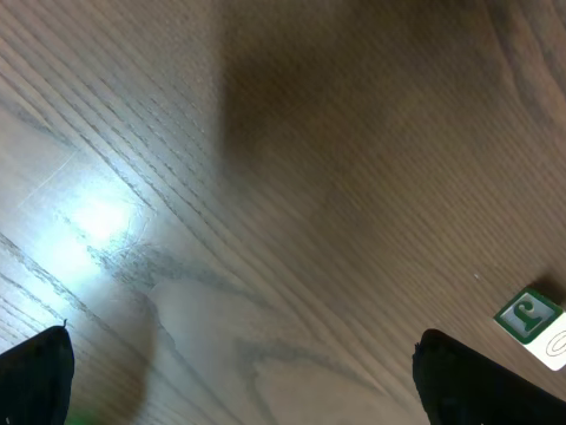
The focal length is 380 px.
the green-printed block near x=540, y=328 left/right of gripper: Right
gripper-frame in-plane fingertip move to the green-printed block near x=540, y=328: Right by 18 cm, down by 9 cm
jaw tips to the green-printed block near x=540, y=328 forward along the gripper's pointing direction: 10 cm
